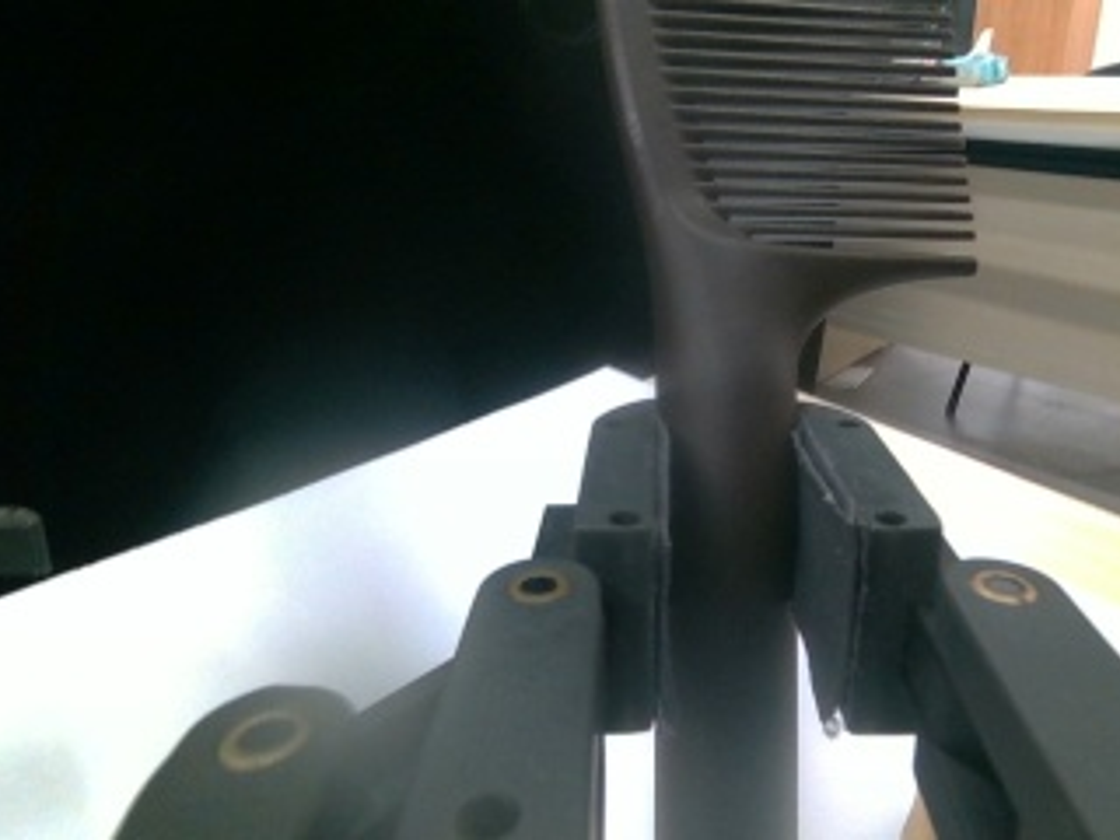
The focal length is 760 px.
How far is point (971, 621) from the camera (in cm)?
6.5
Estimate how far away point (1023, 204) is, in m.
1.380
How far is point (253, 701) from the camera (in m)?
0.060
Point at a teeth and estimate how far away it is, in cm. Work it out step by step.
Position in the image: (810, 78)
Edges: (677, 124), (957, 124)
Size in the image = 957 − 677 = 280 px
Real size ≈ 3.2 cm
Distance from the camera = focal length × real size / size in the image = 760 × 3.2 / 280 = 8.7 cm
